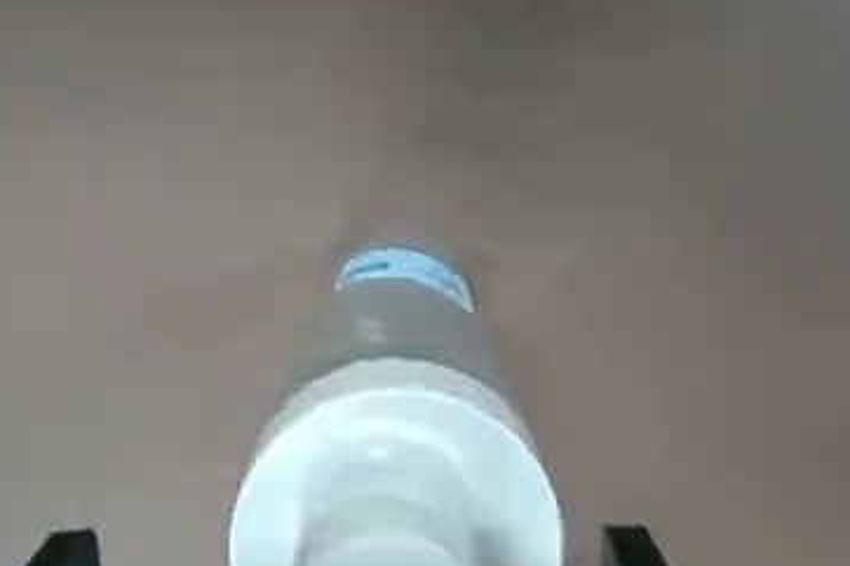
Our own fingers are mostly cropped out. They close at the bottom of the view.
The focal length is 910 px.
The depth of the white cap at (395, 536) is 12 centimeters.
